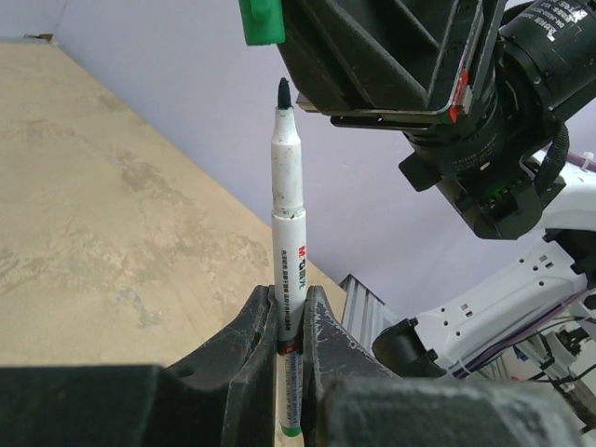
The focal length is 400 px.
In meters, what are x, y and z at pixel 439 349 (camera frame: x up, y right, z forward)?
(-0.152, 0.170, 0.472)

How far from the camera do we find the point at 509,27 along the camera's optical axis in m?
0.214

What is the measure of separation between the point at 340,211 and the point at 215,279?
0.306 m

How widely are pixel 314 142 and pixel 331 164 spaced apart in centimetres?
5.0

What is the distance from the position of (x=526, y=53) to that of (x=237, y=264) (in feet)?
1.616

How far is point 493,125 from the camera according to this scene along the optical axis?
0.223 metres

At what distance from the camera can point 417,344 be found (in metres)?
0.490

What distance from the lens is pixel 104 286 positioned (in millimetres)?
444

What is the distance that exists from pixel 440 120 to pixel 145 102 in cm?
73.5

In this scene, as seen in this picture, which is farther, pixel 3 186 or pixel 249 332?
pixel 3 186

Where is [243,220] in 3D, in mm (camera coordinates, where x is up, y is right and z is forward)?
(6, -97, 727)

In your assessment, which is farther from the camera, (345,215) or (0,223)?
(345,215)

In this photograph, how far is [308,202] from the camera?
2.558ft

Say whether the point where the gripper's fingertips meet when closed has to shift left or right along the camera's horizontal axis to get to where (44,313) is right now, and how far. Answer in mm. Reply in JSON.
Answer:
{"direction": "left", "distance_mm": 236}

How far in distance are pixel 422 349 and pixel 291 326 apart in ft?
1.361

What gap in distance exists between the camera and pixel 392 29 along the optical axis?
138 mm

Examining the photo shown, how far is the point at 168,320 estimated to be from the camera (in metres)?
0.464

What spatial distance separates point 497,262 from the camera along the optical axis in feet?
2.448

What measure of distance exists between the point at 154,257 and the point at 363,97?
17.09 inches

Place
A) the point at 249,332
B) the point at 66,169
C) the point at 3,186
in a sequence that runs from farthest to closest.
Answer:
the point at 66,169 → the point at 3,186 → the point at 249,332

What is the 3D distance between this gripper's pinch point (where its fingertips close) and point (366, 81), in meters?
0.079

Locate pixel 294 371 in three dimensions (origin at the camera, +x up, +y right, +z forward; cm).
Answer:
(-4.5, -0.1, 12.2)

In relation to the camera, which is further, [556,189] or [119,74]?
[119,74]

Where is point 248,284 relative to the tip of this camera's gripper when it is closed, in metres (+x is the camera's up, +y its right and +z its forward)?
(-0.066, -0.073, 0.456)

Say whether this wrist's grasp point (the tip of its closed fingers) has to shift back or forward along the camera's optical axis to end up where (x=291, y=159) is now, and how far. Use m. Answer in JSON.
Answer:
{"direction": "back", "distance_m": 0.045}

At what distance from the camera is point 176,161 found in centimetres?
71.6

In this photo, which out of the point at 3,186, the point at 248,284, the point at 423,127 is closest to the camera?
the point at 423,127
